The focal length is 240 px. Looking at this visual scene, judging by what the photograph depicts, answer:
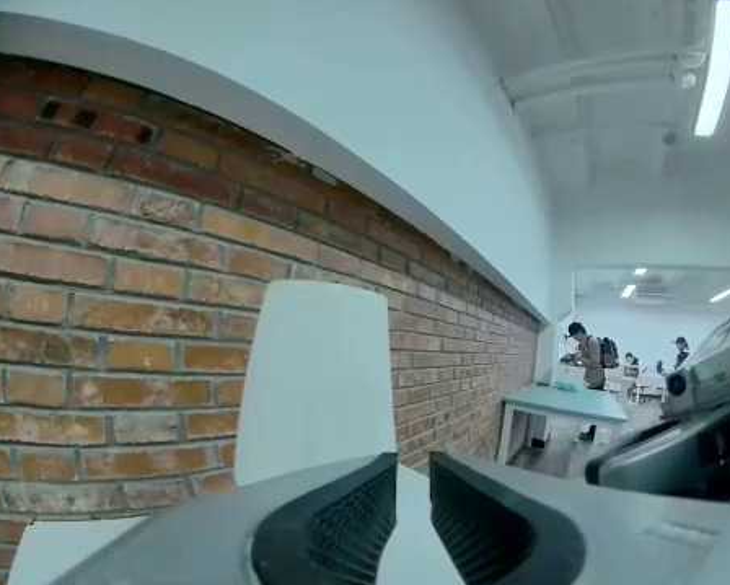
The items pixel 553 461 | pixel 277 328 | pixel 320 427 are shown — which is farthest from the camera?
pixel 553 461

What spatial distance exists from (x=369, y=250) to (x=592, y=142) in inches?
114.83

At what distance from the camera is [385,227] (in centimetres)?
71.3

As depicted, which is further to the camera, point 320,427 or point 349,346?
point 349,346

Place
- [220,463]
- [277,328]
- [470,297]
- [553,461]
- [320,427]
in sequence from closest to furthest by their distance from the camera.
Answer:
1. [320,427]
2. [277,328]
3. [220,463]
4. [470,297]
5. [553,461]

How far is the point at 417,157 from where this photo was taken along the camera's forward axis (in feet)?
1.979

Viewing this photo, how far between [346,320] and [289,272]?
361 mm

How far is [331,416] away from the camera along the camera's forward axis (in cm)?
17.1

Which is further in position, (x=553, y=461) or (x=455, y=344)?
(x=553, y=461)

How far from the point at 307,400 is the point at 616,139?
3319mm

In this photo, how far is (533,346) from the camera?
6.849 feet

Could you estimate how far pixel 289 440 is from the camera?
16.1cm

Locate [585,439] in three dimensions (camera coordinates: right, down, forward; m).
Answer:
(2.701, 1.793, 1.916)

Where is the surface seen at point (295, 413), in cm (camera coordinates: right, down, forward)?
(-5.3, 8.5, 16.8)

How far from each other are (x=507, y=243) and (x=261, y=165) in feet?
3.489

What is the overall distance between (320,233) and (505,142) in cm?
128.8

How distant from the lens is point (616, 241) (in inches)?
69.45

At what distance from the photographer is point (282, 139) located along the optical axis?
448 millimetres

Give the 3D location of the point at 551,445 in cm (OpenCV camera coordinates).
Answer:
(207.8, 173.3, 192.3)

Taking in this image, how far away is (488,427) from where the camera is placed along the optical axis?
1.210m

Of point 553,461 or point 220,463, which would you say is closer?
point 220,463

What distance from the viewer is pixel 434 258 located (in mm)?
874

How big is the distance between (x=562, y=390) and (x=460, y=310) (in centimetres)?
169.9
